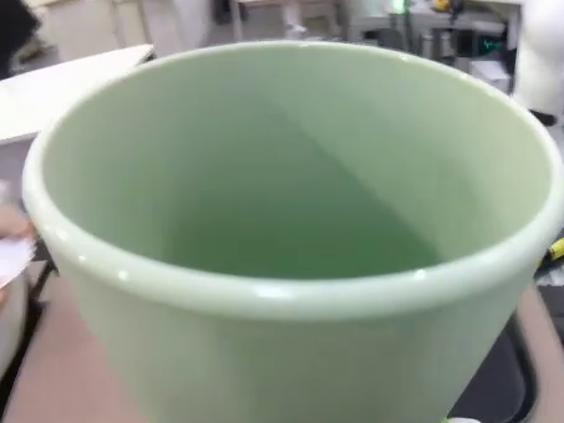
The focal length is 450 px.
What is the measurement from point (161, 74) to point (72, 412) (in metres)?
0.424

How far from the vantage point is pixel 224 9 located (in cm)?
481.8

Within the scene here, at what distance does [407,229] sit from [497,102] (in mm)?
42

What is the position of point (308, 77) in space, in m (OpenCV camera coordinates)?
(0.006, -0.031, 0.103)

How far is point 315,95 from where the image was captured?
10.4 centimetres

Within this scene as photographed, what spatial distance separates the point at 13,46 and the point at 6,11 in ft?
1.097

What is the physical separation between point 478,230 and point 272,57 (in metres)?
0.060

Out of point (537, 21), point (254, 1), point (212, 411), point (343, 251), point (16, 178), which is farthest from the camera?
point (254, 1)

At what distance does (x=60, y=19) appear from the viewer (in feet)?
12.239

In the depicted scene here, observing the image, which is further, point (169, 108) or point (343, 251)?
point (343, 251)

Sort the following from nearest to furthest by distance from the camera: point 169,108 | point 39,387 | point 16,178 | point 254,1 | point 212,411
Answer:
1. point 212,411
2. point 169,108
3. point 39,387
4. point 16,178
5. point 254,1

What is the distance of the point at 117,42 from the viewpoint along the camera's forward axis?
12.538 feet

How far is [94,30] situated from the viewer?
3775mm

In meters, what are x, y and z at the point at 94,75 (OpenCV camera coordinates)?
(-0.572, -0.421, 1.261)

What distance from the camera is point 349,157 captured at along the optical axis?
0.110 m

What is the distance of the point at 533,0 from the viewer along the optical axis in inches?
24.40

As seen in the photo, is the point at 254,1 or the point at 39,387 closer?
the point at 39,387

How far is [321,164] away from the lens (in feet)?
0.370

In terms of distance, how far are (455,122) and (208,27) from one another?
15.997 ft

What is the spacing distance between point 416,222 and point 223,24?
204.55 inches

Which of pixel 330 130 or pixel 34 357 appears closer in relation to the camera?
pixel 330 130

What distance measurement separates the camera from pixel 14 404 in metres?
0.403

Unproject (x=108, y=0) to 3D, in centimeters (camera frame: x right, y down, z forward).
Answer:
(-148.1, -182.4, 340.6)
